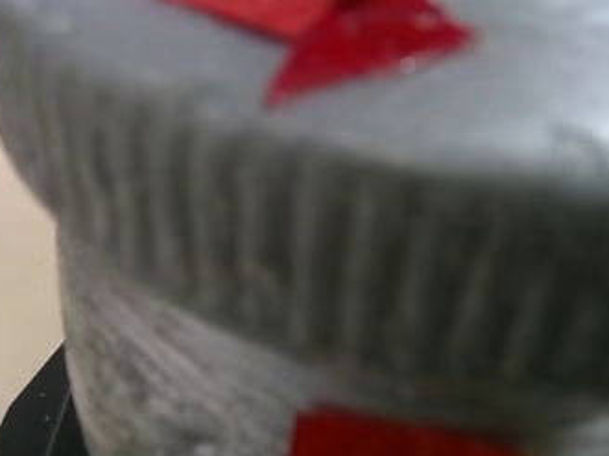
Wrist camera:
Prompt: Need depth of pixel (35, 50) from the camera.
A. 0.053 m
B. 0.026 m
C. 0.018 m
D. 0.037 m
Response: A. 0.053 m

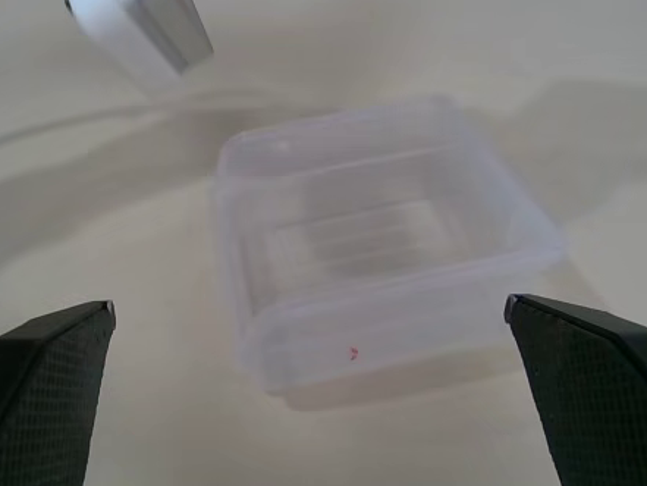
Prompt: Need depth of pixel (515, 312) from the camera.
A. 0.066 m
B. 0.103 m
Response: B. 0.103 m

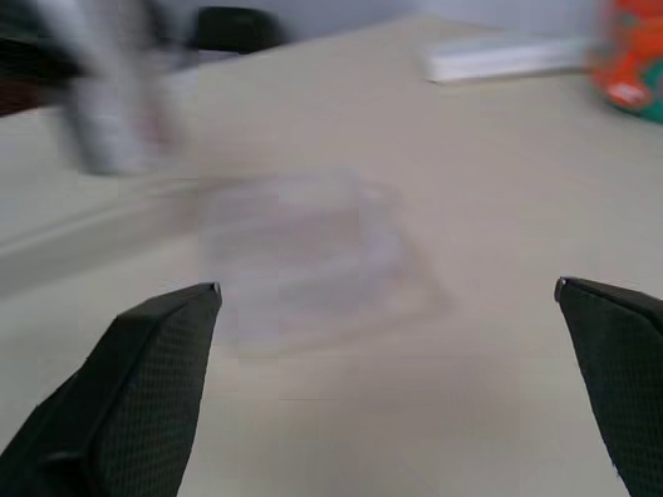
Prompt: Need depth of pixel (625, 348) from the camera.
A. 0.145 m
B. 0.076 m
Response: B. 0.076 m

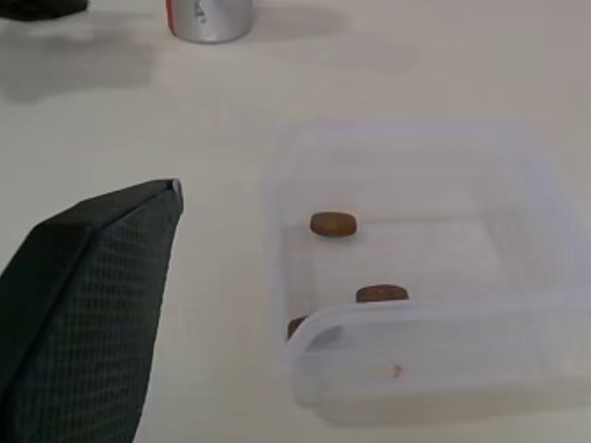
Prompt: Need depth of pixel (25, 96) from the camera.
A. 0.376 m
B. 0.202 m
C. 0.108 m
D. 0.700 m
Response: A. 0.376 m

